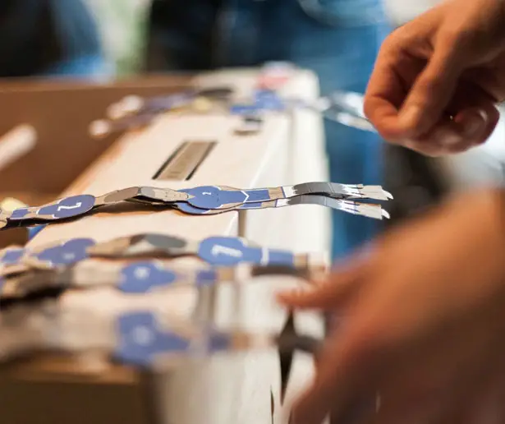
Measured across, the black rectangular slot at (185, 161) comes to 19 millimetres.
